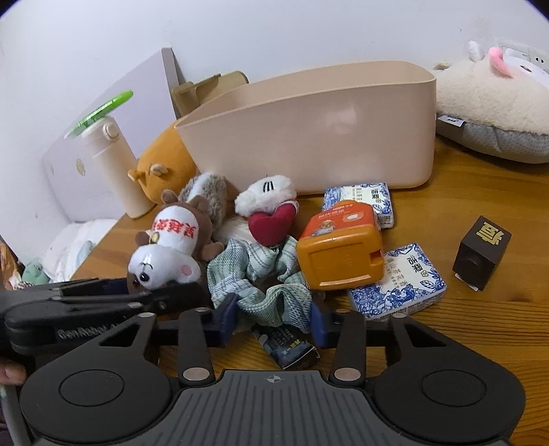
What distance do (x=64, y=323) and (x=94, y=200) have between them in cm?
128.6

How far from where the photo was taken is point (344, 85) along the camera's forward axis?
0.33m

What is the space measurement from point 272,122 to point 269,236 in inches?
4.37

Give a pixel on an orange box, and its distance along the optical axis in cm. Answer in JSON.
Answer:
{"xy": [340, 250], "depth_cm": 14.6}

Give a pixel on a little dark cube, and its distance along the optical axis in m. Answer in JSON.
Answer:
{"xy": [480, 254], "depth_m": 0.129}

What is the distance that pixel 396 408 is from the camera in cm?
4.2

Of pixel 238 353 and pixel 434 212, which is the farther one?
pixel 434 212

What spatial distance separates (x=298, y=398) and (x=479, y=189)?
0.29m

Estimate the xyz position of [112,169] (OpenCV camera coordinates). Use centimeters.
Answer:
(-25.2, -11.0, 33.0)

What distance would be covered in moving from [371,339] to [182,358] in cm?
6.7

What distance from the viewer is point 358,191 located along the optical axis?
22.7 cm

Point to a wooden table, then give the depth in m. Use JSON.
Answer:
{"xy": [480, 192], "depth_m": 0.205}

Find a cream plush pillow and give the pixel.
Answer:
(487, 103)

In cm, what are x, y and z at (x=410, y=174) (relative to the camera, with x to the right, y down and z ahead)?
(13.3, -6.5, 21.9)

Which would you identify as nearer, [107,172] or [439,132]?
[439,132]

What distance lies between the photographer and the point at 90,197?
1.06 m

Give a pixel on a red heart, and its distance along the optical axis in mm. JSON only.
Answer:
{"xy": [271, 227], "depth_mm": 172}

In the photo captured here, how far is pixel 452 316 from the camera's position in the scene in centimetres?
13.8

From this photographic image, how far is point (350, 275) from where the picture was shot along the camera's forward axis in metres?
0.15

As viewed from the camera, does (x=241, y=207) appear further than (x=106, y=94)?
No

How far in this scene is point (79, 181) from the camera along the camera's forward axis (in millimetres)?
1009

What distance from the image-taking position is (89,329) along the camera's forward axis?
0.330 ft

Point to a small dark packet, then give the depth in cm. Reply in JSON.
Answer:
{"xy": [285, 347], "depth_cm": 14.1}
